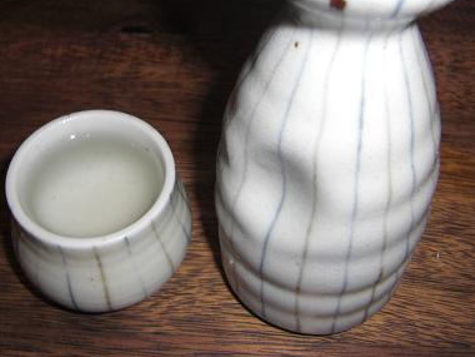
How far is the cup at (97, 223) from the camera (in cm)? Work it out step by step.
Endpoints: (97, 109), (97, 312)
Real size ≈ 6.6 cm
Apparent size = 312 − 109 = 203 px
Focal length ≈ 650 px
Depth = focal length × real size / apparent size = 650 × 6.6 / 203 = 21.1 cm
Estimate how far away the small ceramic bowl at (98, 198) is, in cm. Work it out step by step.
Endpoints: (98, 109), (98, 312)
Real size ≈ 6.6 cm
Apparent size = 312 − 109 = 203 px
Depth = focal length × real size / apparent size = 650 × 6.6 / 203 = 21.1 cm
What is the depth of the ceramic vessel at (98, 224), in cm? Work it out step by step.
Endpoints: (98, 109), (98, 312)
Real size ≈ 6.6 cm
Apparent size = 312 − 109 = 203 px
Depth = focal length × real size / apparent size = 650 × 6.6 / 203 = 21.1 cm
